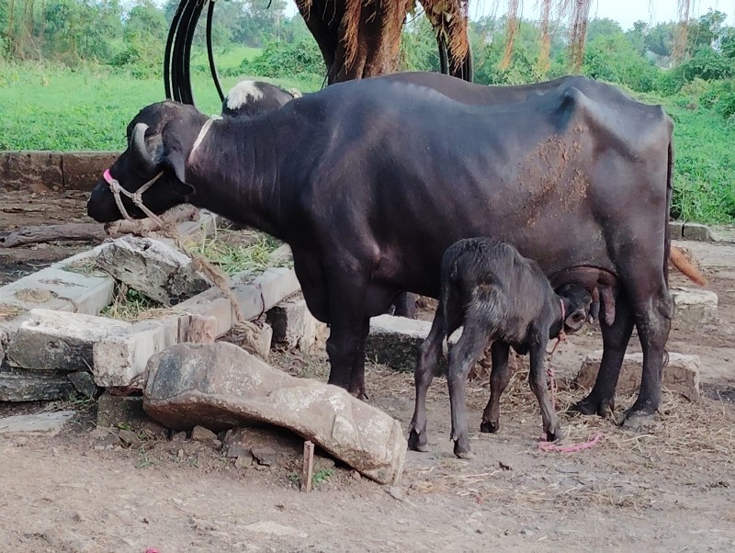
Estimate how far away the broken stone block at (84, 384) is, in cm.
534.0
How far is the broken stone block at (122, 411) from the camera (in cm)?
489.8
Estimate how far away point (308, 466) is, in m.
4.195
